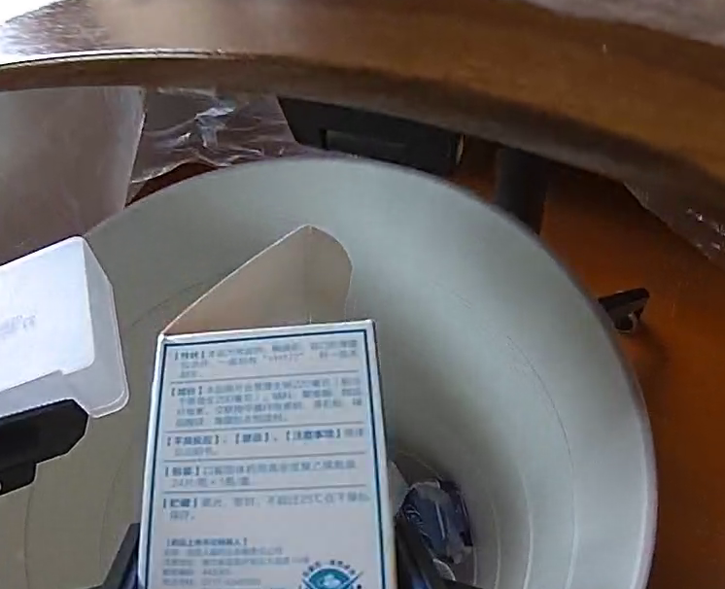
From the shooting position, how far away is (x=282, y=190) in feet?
0.856

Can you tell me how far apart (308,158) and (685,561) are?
81.2 cm

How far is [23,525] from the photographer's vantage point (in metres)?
0.223

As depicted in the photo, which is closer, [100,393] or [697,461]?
[100,393]

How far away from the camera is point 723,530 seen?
2.435 ft

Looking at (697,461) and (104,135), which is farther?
(697,461)

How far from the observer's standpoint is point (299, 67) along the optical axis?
0.140 m

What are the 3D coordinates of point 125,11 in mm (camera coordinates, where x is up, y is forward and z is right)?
(100, 177, -75)

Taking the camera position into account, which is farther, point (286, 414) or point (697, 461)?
point (697, 461)

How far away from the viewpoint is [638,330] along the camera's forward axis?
0.948m

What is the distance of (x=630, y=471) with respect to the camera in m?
0.168

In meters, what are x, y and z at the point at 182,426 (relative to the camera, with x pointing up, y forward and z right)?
(-0.025, 0.108, -0.034)

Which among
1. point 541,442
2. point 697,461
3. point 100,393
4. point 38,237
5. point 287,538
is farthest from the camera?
point 697,461

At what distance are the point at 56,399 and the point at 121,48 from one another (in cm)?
10.6

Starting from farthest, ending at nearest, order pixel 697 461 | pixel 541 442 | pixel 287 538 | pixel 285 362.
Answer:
1. pixel 697 461
2. pixel 541 442
3. pixel 285 362
4. pixel 287 538

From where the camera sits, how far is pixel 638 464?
0.166 metres

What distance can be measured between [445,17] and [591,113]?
0.049 m

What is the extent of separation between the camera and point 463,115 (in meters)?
0.129

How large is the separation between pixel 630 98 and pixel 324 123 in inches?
6.15

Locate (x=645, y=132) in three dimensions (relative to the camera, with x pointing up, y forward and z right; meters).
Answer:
(0.035, 0.111, 0.059)

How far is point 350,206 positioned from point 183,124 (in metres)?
0.579

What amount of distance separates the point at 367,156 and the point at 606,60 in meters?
0.143

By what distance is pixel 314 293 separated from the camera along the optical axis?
141 millimetres
